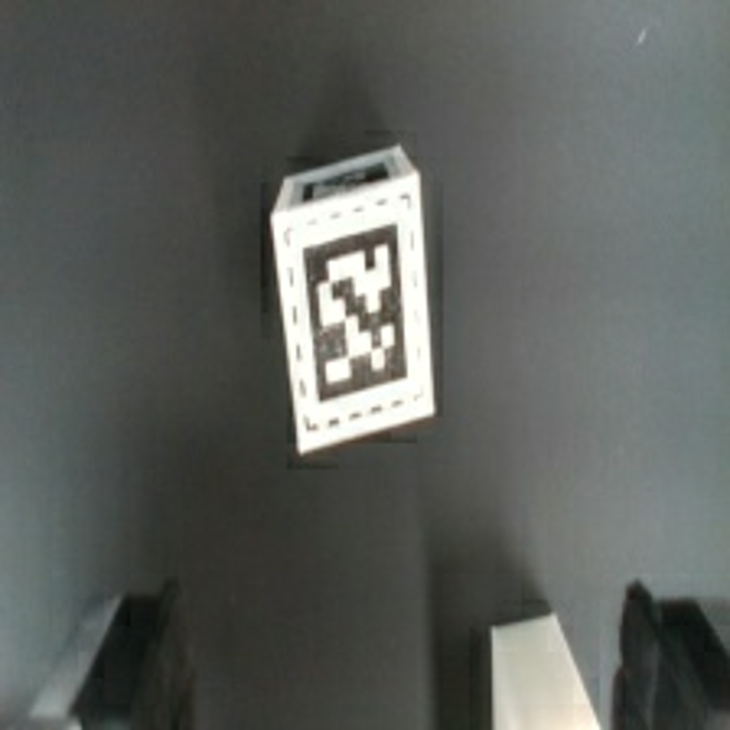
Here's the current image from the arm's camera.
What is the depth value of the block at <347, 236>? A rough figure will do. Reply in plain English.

I'd say 105 millimeters.

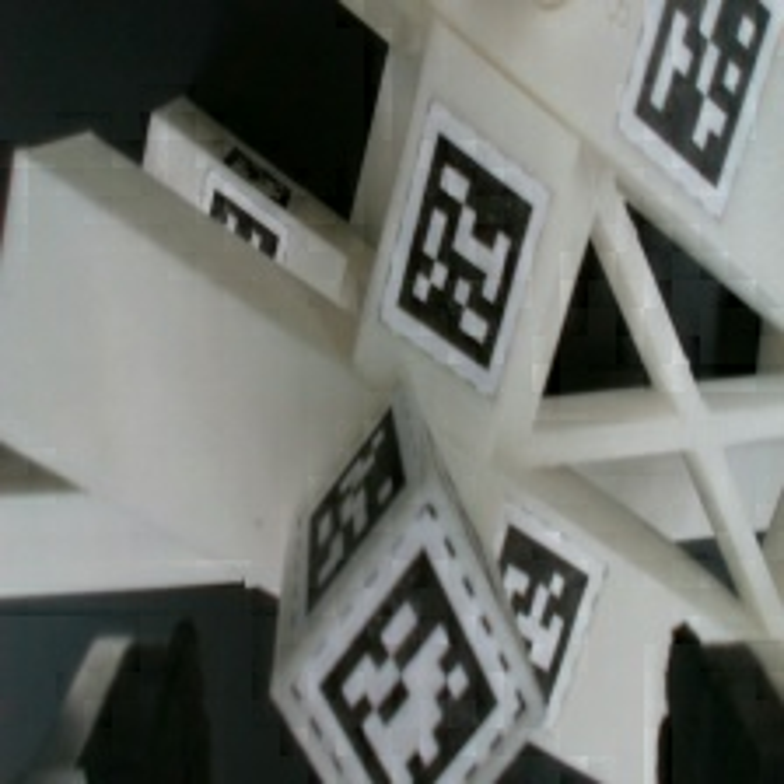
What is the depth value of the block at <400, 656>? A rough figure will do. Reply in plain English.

I'd say 82 millimeters.

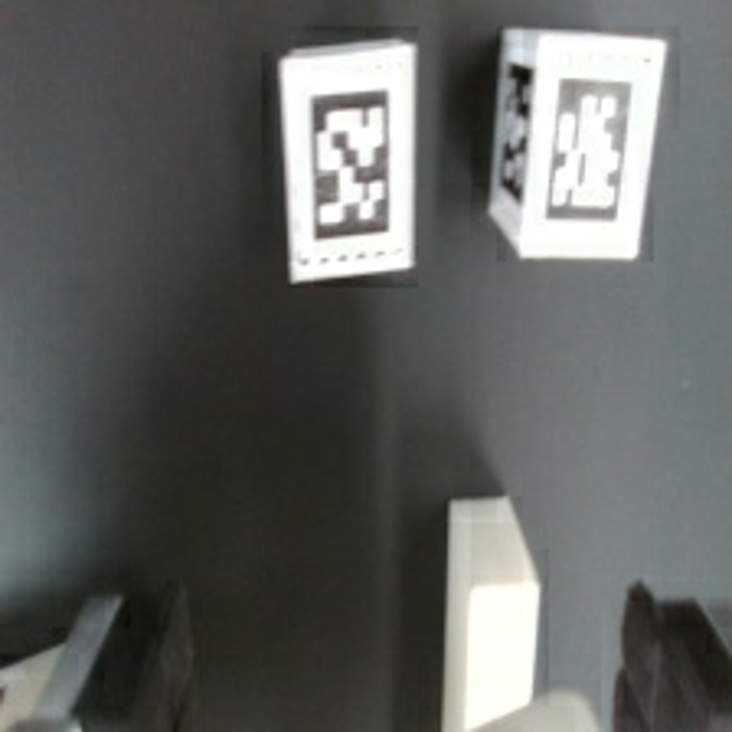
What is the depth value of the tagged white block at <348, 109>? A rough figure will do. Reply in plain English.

I'd say 126 millimeters.

